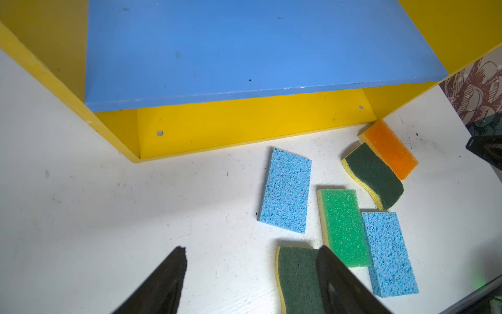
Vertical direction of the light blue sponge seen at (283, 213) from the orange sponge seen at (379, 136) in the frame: down
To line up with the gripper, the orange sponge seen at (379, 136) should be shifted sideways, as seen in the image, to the left.
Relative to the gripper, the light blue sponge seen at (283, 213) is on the right.
